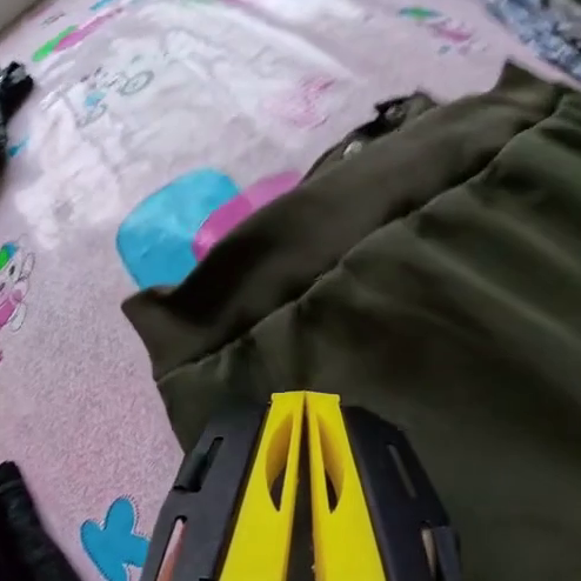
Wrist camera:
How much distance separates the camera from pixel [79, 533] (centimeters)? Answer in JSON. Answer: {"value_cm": 24.4}
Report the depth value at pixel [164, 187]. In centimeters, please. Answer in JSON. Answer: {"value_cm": 37.2}
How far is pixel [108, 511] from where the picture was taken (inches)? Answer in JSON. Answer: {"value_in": 9.9}
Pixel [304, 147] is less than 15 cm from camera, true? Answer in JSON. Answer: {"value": false}
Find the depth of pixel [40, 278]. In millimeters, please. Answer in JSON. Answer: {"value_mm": 362}
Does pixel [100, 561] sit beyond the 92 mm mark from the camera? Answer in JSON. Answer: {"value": true}
